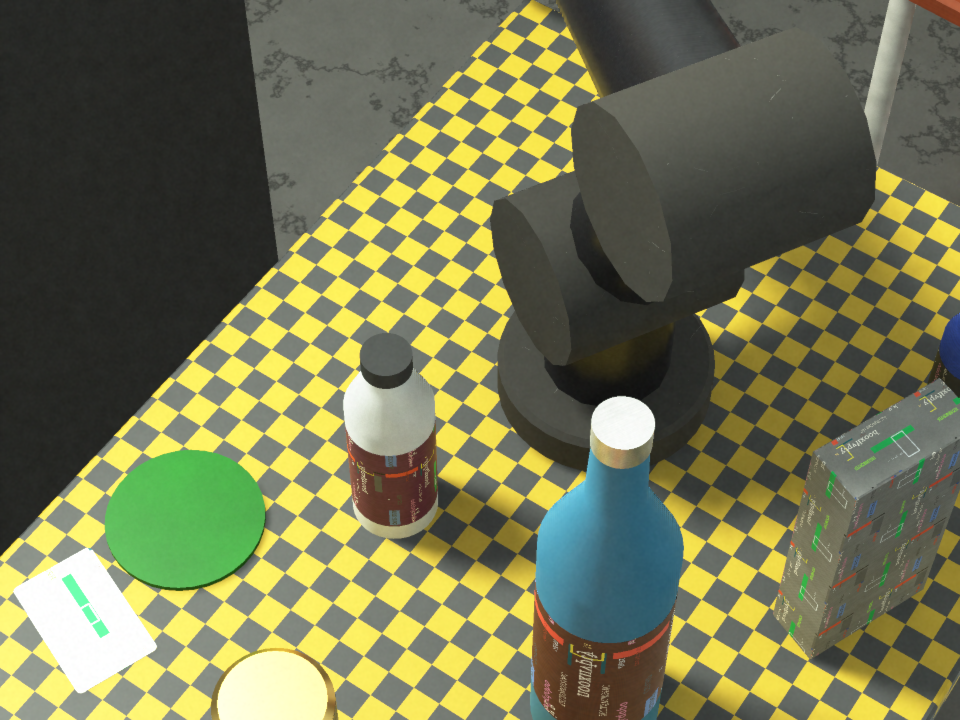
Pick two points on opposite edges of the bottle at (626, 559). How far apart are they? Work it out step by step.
Physical size ≈ 7.4 cm
Edge pixels: (537, 555), (681, 563)
Size in the image = √((681 − 537)² + (563 − 555)²) = 144 px
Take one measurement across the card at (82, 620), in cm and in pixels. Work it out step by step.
Physical size ≈ 5.3 cm
Edge pixels: (47, 643), (122, 595)
Size in the image = √((122 − 47)² + (643 − 595)²) = 89 px
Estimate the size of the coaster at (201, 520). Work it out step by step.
Physical size ≈ 10.0 cm
Edge pixels: (105, 520), (265, 520)
Size in the image = 265 − 105 = 160 px
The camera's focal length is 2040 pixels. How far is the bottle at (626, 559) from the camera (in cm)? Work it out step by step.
Depth = focal length × physical size ÷ size in the image = 2040 × 7.4 ÷ 144 = 104.8 cm
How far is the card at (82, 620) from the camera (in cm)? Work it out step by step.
Depth = focal length × physical size ÷ size in the image = 2040 × 5.3 ÷ 89 = 121.5 cm
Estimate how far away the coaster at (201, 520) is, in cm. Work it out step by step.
Depth = focal length × physical size ÷ size in the image = 2040 × 10.0 ÷ 160 = 127.5 cm
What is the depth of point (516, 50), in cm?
151.4
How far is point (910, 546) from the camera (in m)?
1.179
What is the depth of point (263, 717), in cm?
107.0
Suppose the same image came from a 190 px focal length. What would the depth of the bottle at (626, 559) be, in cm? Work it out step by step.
Depth = focal length × physical size ÷ size in the image = 190 × 7.4 ÷ 144 = 9.8 cm
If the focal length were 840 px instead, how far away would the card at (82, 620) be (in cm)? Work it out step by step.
Depth = focal length × physical size ÷ size in the image = 840 × 5.3 ÷ 89 = 50.0 cm
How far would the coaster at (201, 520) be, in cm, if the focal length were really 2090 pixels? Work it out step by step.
Depth = focal length × physical size ÷ size in the image = 2090 × 10.0 ÷ 160 = 130.6 cm
